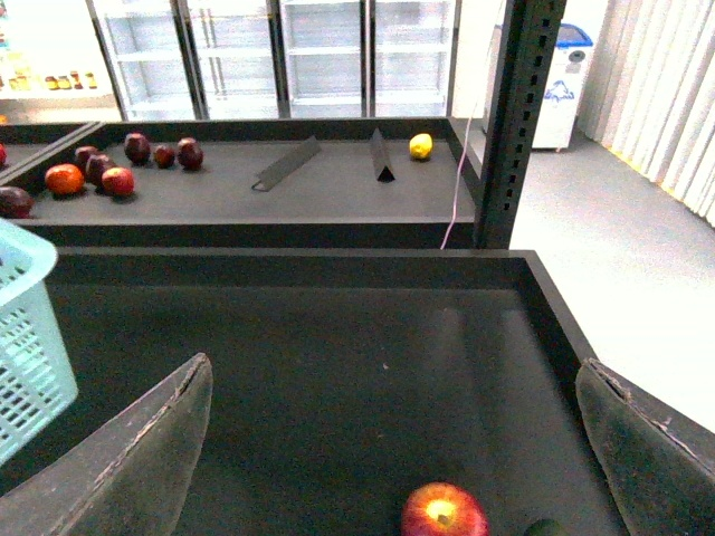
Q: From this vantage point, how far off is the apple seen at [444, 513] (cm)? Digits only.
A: 40.6
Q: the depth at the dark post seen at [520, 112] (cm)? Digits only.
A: 66.1
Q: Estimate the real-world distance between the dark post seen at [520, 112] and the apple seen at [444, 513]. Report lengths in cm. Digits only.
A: 55.2
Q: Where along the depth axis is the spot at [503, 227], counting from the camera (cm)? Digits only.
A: 78.0
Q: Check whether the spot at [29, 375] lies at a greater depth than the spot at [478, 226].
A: No.
